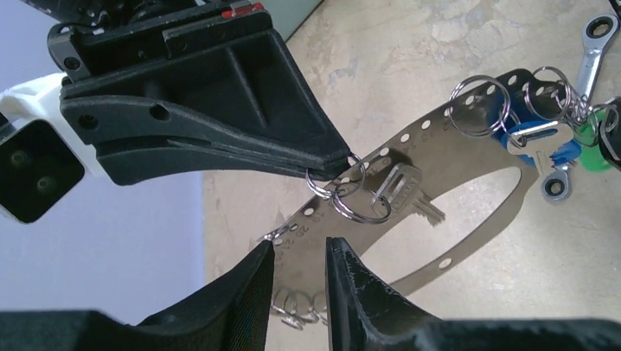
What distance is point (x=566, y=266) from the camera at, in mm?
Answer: about 259mm
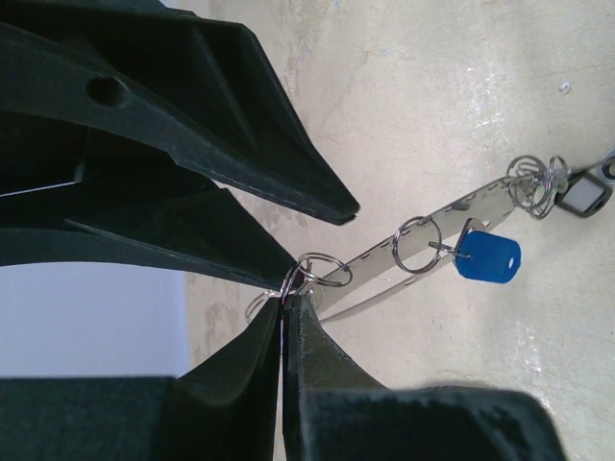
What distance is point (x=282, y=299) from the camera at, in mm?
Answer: about 139mm
